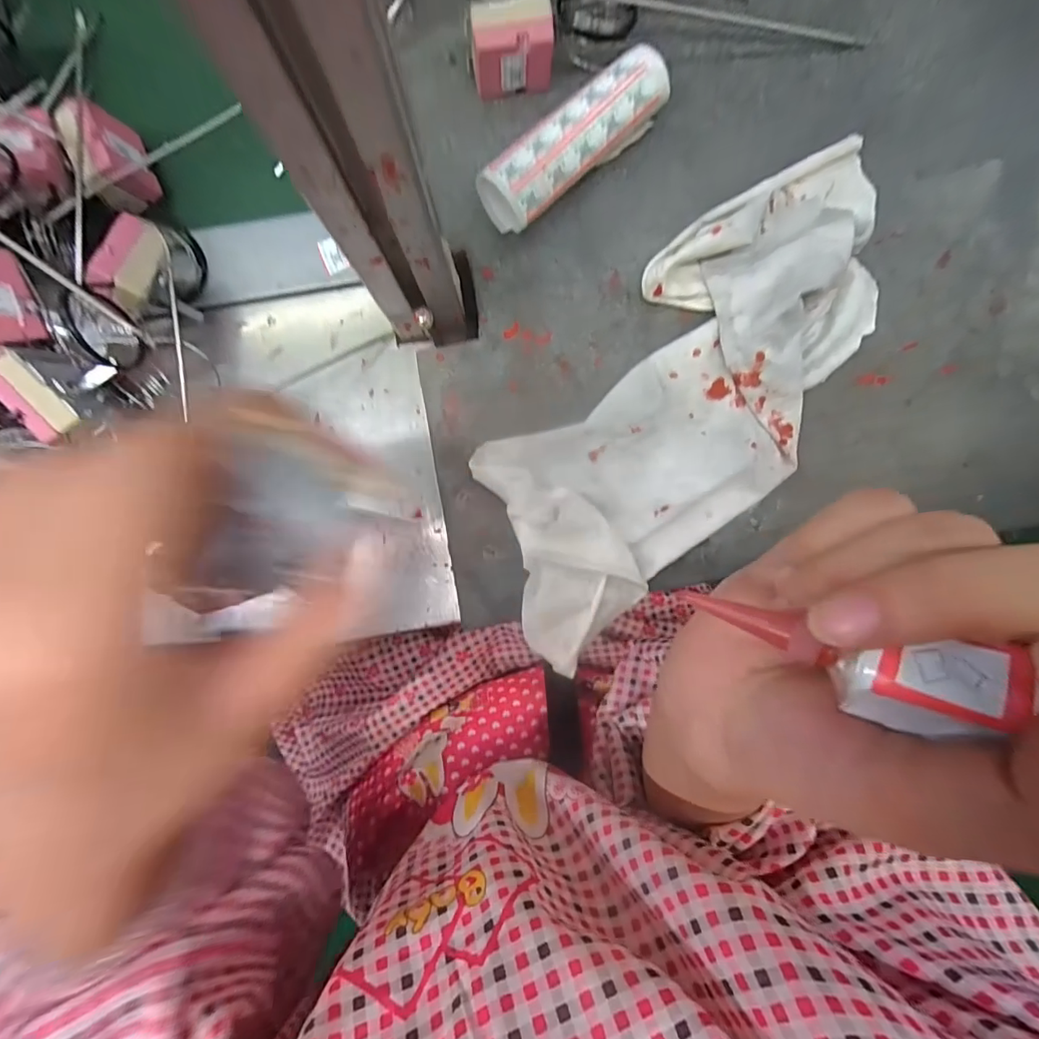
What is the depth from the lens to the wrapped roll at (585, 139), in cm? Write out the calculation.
Edge pixels: (486, 214), (666, 65)
Real span across the view: about 13.2 cm
Span in the image = sqrt((666 - 486)^2 + (214 - 65)^2) = 234 px
Focal length: about 490 px
Depth = focal length * real span / span in the image = 490 * 13.2 / 234 = 27.6 cm
